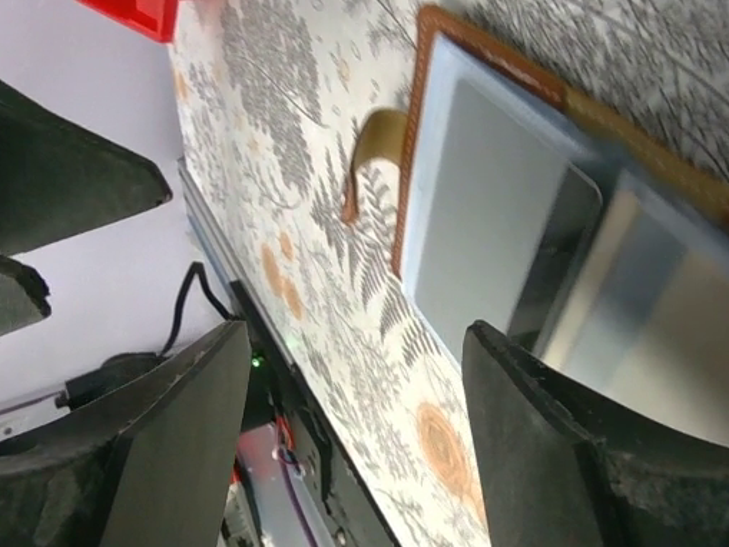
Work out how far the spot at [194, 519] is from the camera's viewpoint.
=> It's 101 mm away.
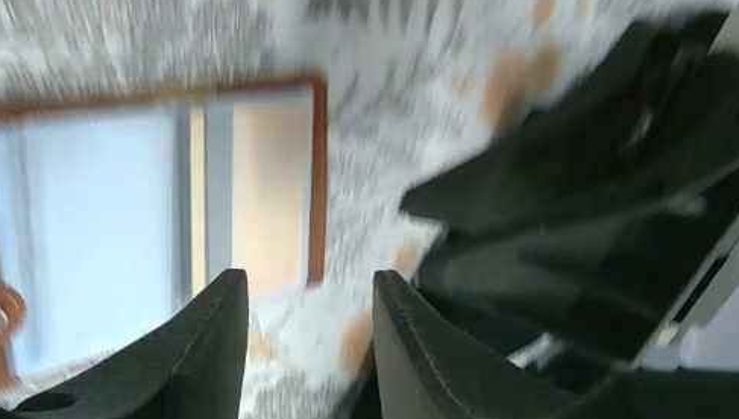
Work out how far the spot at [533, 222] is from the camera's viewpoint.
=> It's 222 mm away.
